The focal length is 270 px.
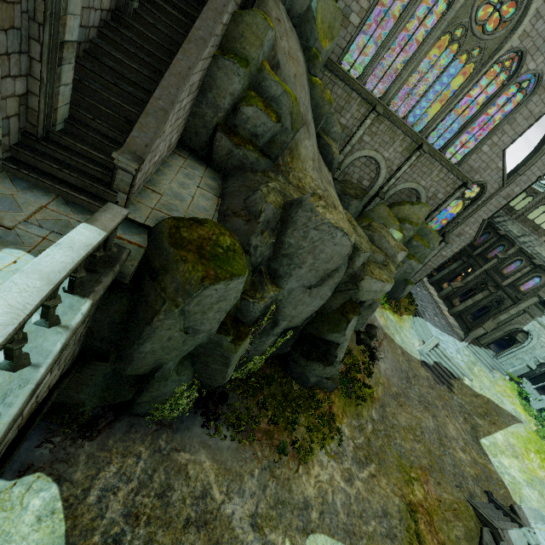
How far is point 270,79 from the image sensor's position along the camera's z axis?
35.7ft

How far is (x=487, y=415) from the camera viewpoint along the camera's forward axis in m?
20.5

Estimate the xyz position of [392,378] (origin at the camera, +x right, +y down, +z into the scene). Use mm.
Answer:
(8315, 7368, 18938)

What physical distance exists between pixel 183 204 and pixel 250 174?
3.85 metres

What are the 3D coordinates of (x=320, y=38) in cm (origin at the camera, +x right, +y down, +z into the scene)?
(256, -1244, 1451)

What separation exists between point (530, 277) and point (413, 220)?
13772 mm

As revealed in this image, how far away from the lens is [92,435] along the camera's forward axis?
27.7 feet

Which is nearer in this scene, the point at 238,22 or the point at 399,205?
the point at 238,22

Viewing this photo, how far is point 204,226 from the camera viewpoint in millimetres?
6891

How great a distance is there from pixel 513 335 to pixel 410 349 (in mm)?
12528

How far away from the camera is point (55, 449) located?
787 centimetres

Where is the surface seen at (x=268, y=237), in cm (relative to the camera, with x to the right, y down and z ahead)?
(-13, -119, 914)

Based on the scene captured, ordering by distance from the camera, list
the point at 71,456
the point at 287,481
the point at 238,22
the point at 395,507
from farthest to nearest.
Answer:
the point at 395,507 → the point at 287,481 → the point at 238,22 → the point at 71,456

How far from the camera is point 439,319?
28.3 m

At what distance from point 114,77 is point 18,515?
37.0ft

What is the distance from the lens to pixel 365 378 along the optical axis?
1673cm

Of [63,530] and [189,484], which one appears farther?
[189,484]

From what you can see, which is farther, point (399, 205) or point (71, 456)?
point (399, 205)

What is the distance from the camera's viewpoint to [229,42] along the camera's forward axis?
32.3ft

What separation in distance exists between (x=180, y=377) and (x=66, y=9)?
8.84 meters

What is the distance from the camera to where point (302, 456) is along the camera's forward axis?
11.7 meters

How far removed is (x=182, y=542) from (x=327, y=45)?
2242cm

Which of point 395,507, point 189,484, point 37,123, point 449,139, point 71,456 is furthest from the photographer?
point 449,139
